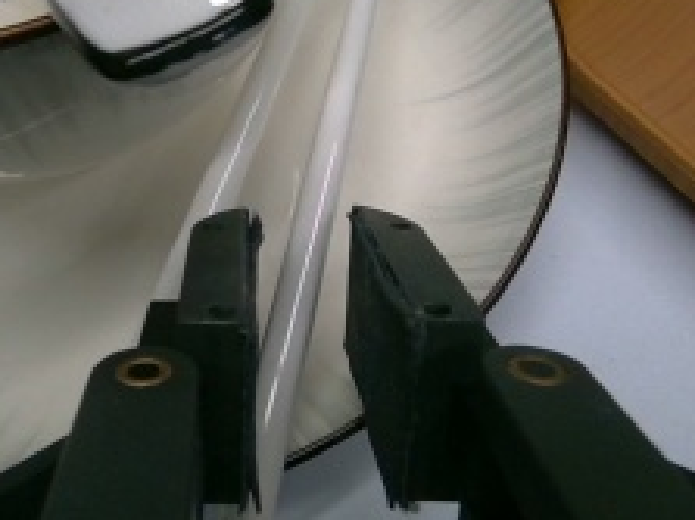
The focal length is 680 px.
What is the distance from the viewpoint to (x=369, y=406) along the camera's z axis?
88 millimetres

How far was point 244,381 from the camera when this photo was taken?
7.2cm

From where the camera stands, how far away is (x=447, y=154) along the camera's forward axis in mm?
144

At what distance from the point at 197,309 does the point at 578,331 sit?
0.09 meters

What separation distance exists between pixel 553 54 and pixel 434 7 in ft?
0.12

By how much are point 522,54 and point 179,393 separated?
105 millimetres

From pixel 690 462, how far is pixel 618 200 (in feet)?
0.18

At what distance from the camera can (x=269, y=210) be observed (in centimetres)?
13.6

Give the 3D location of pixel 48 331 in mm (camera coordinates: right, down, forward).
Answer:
(-59, 14, 127)

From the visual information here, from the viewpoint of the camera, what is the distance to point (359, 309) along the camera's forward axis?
9.1cm

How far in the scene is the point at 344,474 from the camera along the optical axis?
0.13 meters

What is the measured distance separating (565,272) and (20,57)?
11.4cm

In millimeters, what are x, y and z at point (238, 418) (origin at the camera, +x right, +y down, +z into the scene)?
(-12, 17, 73)

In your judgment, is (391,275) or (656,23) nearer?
(391,275)

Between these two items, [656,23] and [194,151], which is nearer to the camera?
[194,151]

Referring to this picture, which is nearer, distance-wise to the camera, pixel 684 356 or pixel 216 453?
pixel 216 453

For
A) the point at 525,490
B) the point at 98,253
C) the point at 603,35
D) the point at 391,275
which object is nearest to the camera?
the point at 525,490

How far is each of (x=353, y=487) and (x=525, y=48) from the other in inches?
3.57

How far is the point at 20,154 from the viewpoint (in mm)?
96

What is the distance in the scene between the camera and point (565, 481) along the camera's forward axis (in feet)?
0.19

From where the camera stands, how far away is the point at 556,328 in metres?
0.14

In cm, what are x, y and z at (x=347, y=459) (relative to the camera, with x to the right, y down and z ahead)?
(-0.1, 3.7, 12.9)

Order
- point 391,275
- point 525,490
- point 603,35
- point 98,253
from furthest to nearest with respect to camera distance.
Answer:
point 603,35 → point 98,253 → point 391,275 → point 525,490
